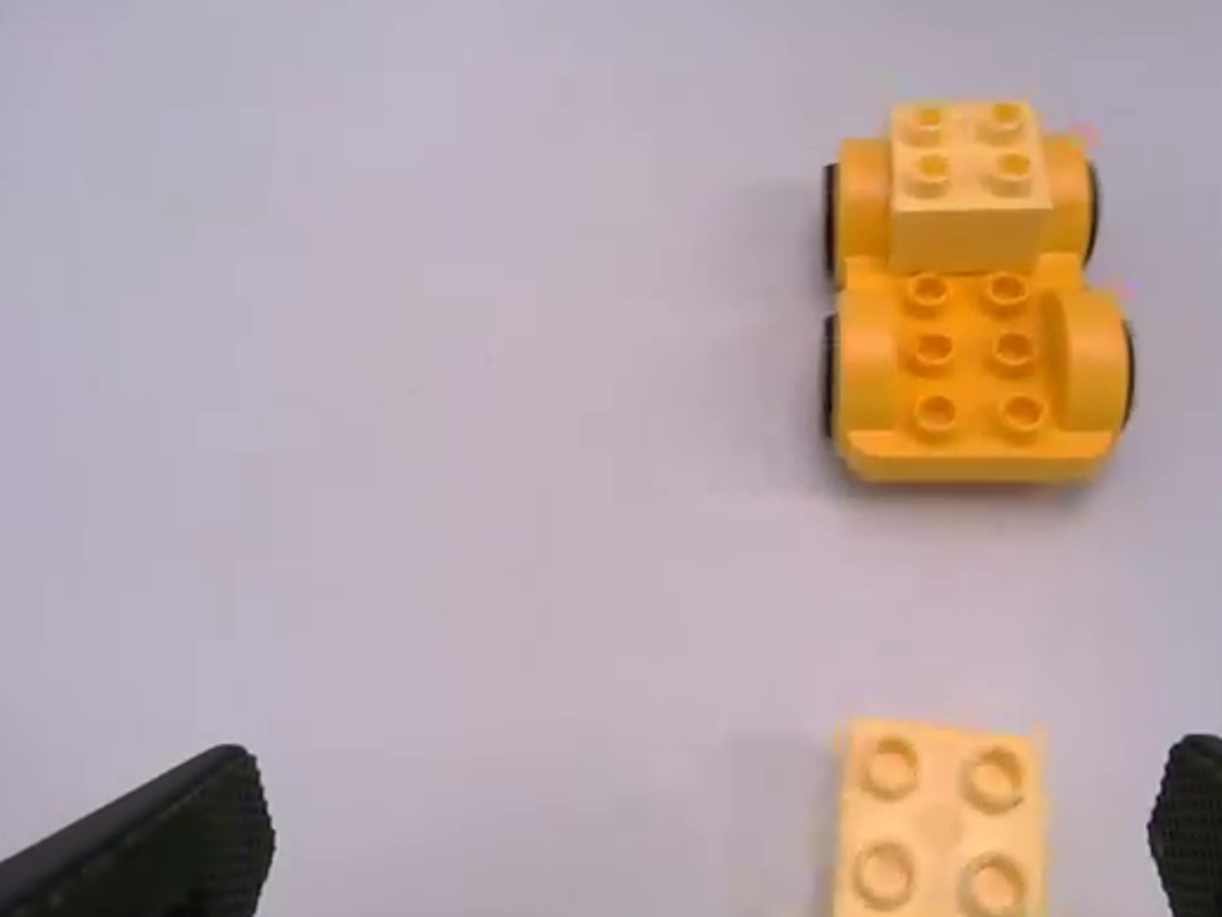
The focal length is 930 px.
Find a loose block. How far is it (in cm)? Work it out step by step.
Pixel: (938, 863)
Opposite edges: (832, 868), (1047, 868)
Span in pixels = 1047 - 832 = 215 px
True span ≈ 3.2 cm
Depth = focal length · true span / span in pixels = 930 · 3.2 / 215 = 13.8 cm
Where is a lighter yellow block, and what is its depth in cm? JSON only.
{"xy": [967, 193], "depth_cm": 19.0}
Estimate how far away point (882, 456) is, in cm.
18.3
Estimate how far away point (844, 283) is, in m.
0.21
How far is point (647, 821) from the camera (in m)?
0.17
